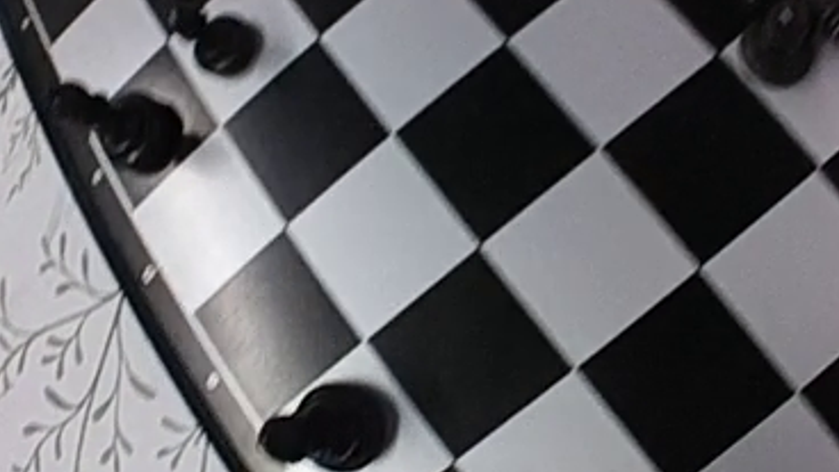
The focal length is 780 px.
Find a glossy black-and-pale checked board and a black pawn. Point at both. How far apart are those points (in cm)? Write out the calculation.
Glossy black-and-pale checked board: at (714, 327), depth ≈ 14.9 cm
Black pawn: at (340, 429), depth ≈ 14.9 cm
Difference across the image ≈ 7.6 cm
Depth difference = 14.9 - 14.9 = 0.0 cm
Total distance = √(difference across the image² + depth difference²) = √(7.6² + 0.0²) = 7.6 cm
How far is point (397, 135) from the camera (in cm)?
16.5
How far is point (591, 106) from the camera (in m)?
0.159
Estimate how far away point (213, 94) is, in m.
0.175
